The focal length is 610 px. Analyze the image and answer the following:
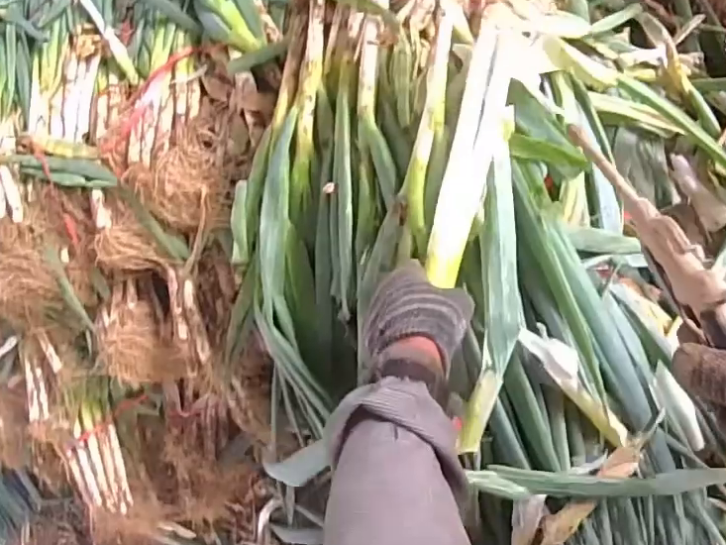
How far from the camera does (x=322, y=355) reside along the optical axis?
76.0 cm

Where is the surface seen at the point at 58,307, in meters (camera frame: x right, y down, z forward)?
(-0.583, 0.041, 1.049)

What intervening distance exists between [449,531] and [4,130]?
40.79 inches

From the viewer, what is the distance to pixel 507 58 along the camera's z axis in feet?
1.895

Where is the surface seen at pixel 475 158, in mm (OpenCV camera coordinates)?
(103, -110, 569)

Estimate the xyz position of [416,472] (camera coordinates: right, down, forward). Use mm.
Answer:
(31, 126, 369)

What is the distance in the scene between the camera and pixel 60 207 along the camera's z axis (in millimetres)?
920

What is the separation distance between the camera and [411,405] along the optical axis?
0.399 meters

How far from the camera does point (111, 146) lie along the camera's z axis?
91.7cm

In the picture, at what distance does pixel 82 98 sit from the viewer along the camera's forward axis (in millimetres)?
971

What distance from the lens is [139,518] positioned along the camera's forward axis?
116.0 cm

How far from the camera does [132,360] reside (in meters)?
0.996

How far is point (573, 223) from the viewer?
0.595 m
